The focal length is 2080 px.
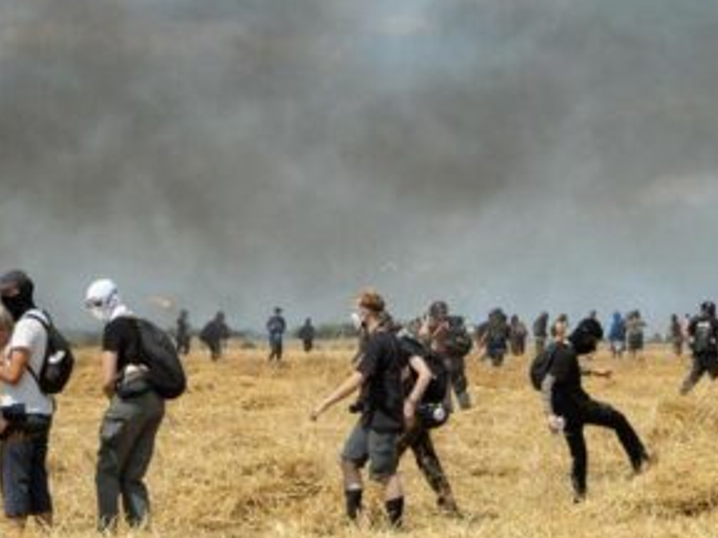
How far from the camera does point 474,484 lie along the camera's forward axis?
2113 cm

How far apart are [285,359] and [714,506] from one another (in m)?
47.9

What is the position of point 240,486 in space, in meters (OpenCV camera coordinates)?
(-1.02, 1.88, 18.06)

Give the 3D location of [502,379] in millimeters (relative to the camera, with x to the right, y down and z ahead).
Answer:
(3406, 2648, 50931)

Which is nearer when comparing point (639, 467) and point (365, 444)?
point (365, 444)

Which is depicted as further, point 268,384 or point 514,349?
point 514,349

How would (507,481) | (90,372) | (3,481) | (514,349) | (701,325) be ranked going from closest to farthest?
(3,481), (507,481), (701,325), (90,372), (514,349)

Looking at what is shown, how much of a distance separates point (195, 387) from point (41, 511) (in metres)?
26.0

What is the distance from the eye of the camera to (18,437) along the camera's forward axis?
14124 mm

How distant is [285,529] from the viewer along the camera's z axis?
49.1ft

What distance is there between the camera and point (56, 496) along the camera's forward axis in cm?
1900

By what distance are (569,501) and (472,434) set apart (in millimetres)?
7995

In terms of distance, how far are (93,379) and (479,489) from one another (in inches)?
942

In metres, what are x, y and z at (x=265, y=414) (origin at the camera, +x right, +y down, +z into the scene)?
(-1.49, 2.31, 33.20)

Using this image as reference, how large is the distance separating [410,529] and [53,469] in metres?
5.62

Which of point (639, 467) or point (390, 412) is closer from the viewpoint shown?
point (390, 412)

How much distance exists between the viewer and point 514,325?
68.3 m

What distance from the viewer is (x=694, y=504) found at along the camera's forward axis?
1758cm

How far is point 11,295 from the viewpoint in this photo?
12.9m

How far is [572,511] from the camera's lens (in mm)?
17291

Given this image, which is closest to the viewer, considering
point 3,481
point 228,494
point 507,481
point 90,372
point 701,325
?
point 3,481

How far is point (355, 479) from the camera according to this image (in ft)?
56.6

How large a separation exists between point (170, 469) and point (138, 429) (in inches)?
219
